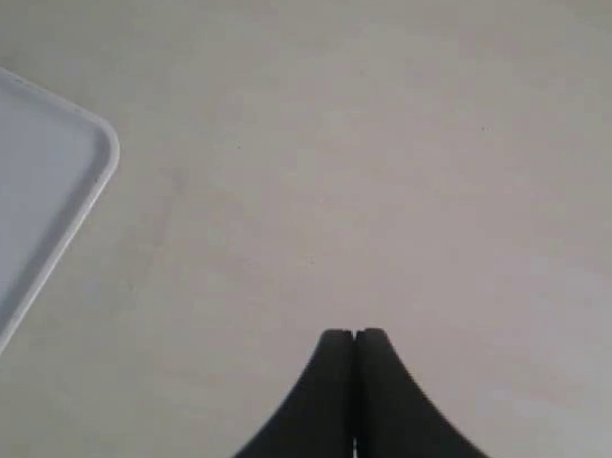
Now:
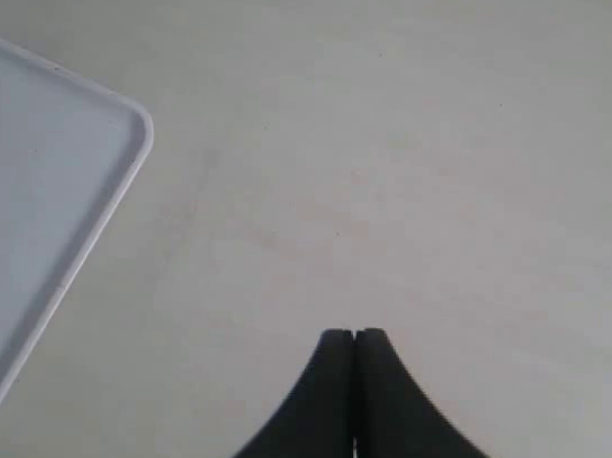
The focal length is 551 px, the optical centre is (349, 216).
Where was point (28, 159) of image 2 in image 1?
out of view
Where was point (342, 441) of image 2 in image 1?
on the gripper
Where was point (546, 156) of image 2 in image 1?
[531, 179]
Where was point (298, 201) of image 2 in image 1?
[273, 223]
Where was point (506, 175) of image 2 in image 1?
[489, 198]
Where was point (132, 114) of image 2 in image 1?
[96, 130]
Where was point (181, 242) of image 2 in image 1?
[146, 266]
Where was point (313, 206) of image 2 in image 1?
[288, 229]
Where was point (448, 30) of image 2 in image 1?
[432, 47]
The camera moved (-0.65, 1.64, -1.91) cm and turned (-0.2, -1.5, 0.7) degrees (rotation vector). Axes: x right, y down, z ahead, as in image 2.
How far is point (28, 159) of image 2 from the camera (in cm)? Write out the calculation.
Match in image 1: out of view, so can't triangulate
Depth ≈ 42.1 cm
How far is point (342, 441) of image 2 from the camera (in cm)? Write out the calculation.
Match in image 1: it moves with the camera, so can't triangulate
Depth ≈ 7.7 cm
